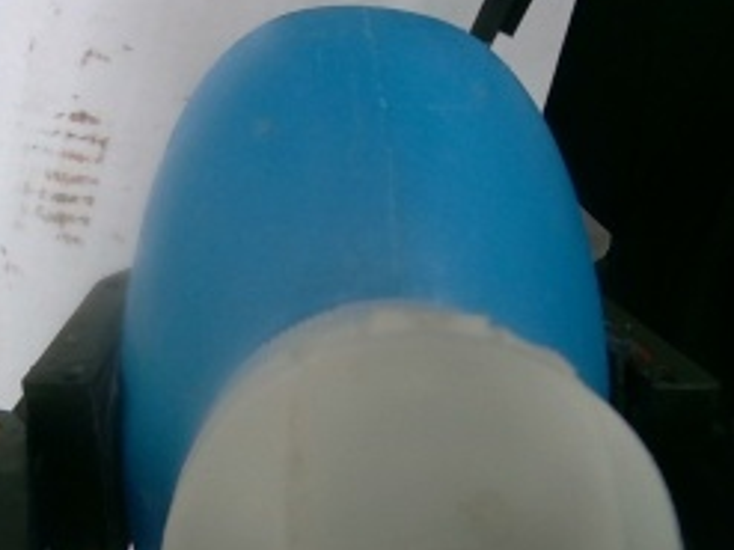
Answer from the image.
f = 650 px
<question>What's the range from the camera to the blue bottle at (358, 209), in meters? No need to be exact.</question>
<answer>0.07 meters</answer>
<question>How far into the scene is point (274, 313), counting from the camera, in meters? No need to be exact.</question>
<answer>0.07 meters</answer>
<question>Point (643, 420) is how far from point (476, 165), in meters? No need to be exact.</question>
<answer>0.04 meters</answer>
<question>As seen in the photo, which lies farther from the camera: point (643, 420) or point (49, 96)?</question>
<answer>Point (49, 96)</answer>
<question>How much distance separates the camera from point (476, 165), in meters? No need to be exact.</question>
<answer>0.08 meters</answer>
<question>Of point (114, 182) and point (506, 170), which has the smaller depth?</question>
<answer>Point (506, 170)</answer>
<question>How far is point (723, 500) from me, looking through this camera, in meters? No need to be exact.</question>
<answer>0.07 meters</answer>
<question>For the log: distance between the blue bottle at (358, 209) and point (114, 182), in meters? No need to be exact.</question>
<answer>0.30 meters</answer>
